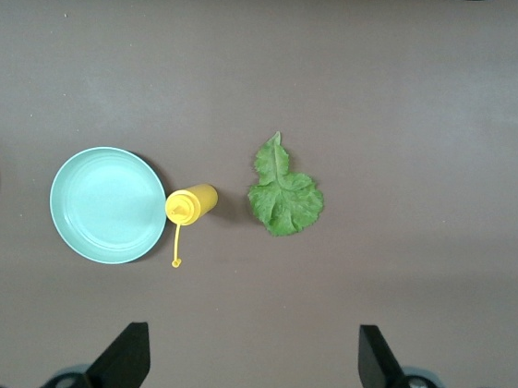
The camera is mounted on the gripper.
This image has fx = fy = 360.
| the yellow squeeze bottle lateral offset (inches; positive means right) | -4.2 |
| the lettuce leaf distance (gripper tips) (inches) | 17.4 |
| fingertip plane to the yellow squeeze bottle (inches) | 12.0 |
